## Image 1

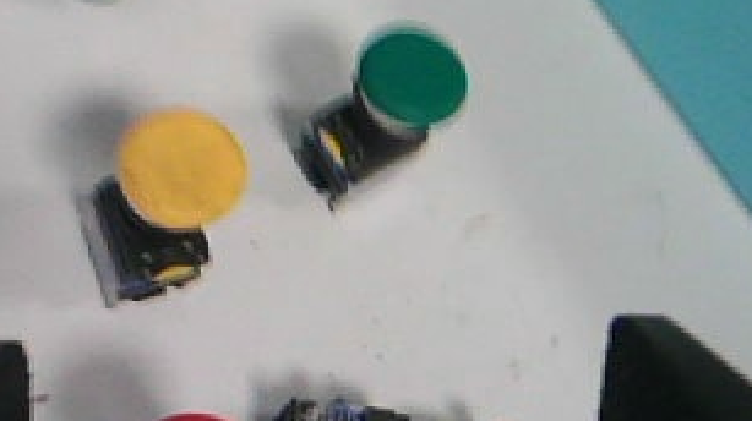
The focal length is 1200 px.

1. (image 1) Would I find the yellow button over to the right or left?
Left.
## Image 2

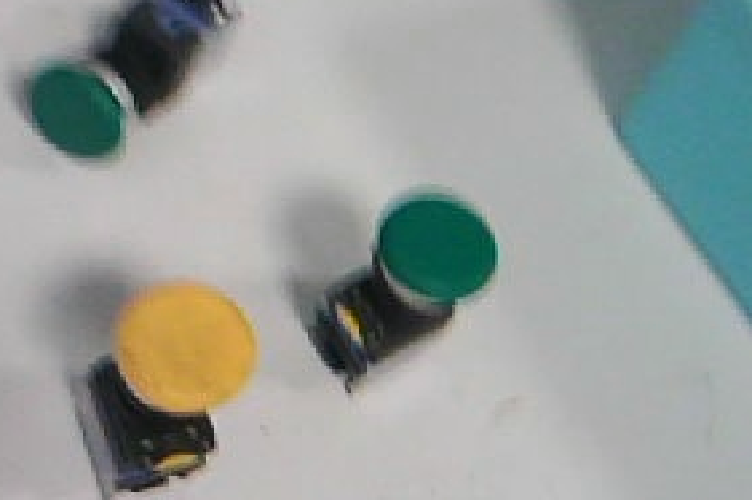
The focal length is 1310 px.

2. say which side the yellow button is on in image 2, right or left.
Left.
